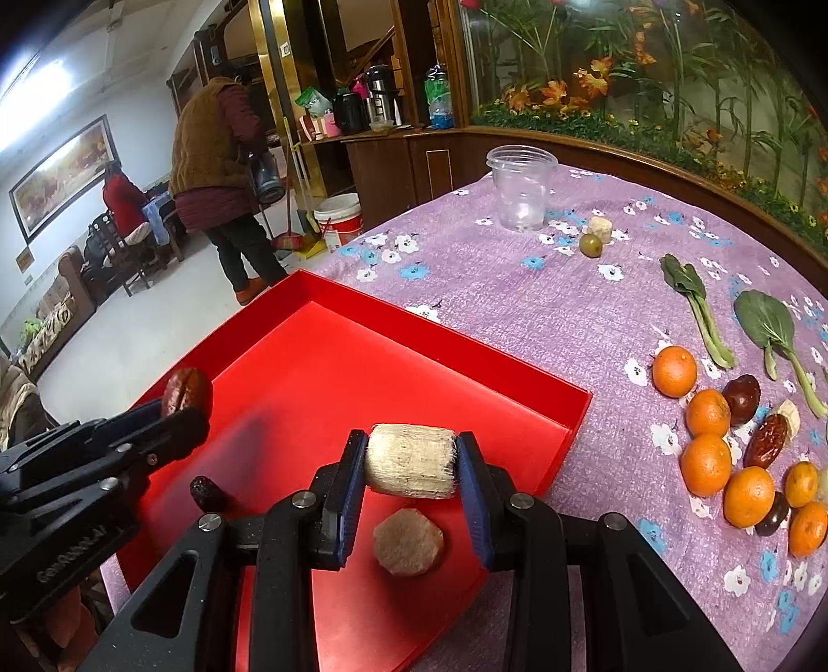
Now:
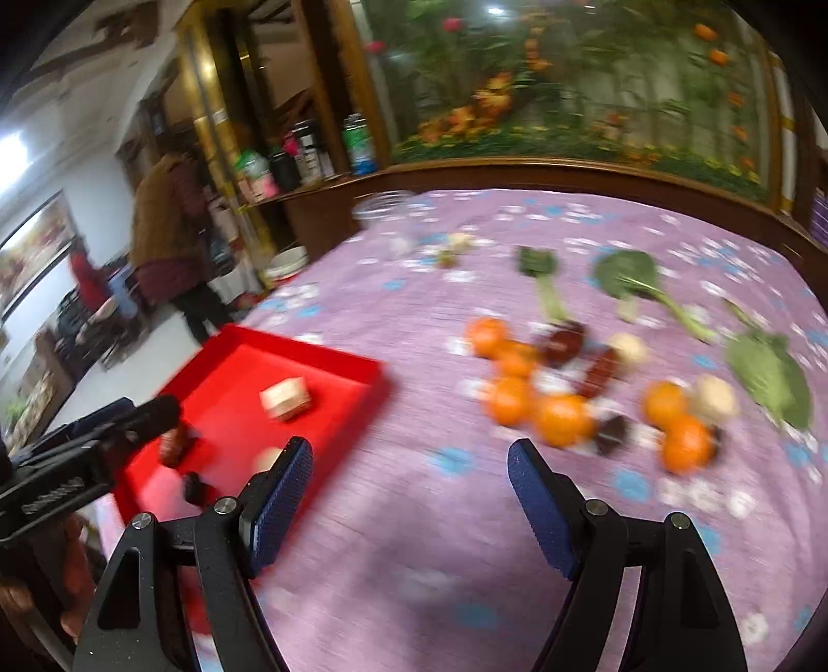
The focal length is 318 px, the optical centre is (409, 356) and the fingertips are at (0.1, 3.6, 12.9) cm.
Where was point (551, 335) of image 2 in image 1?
[731, 383]
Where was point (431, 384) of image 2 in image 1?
[615, 424]
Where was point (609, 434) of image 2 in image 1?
[774, 517]
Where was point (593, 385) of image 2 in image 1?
[767, 456]
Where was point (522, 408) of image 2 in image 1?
[725, 480]
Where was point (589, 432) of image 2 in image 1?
[765, 515]
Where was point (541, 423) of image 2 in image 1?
[732, 499]
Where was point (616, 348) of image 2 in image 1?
[785, 416]
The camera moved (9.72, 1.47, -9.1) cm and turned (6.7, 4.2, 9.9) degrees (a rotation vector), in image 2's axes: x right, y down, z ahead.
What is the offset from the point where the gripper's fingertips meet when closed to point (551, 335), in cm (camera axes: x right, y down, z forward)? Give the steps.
Match in image 1: (731, 383)
Lens distortion: too large to triangulate
Depth by eye ≈ 22.6 cm
Right of the camera ≈ 10.9 cm
Down from the camera ≈ -1.6 cm
From the fingertips = (right, down, depth) - fingertips = (10.9, -1.6, 22.6) - (0.1, 3.6, 12.9) = (10.8, -5.2, 9.7) cm
Between the fingers? no
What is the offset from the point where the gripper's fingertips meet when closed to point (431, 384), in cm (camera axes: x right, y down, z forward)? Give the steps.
Match in image 1: (615, 424)
Lens distortion: too large to triangulate
Depth by eye ≈ 24.9 cm
Right of the camera = (x - centre x) · depth / focal length = (431 - 409) · 24.9 / 318 = 1.7 cm
Down from the camera = (y - centre y) · depth / focal length = (384 - 356) · 24.9 / 318 = 2.2 cm
From the fingertips = (right, down, depth) - fingertips = (1.7, 2.2, 24.9) - (0.1, 3.6, 12.9) = (1.6, -1.4, 12.0) cm
Between the fingers? no
